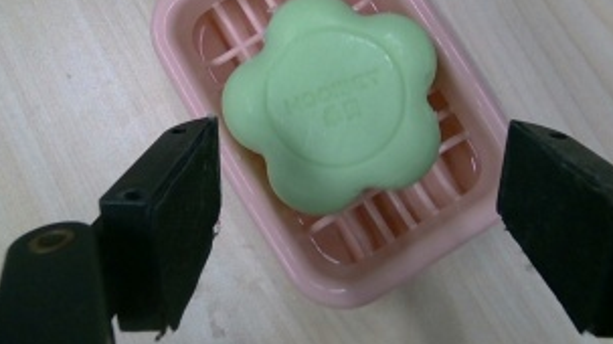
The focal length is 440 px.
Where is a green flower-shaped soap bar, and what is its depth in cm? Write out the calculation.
Pixel: (328, 110)
Edges: (223, 109), (425, 98)
Apparent span = √((425 − 223)² + (109 − 98)²) = 202 px
Real span ≈ 5.7 cm
Distance from the camera = focal length × real span / apparent span = 440 × 5.7 / 202 = 12.4 cm
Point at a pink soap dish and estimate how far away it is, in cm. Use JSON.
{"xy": [351, 251], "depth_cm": 15.0}
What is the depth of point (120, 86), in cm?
17.5
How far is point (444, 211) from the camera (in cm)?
14.4
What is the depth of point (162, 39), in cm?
14.2
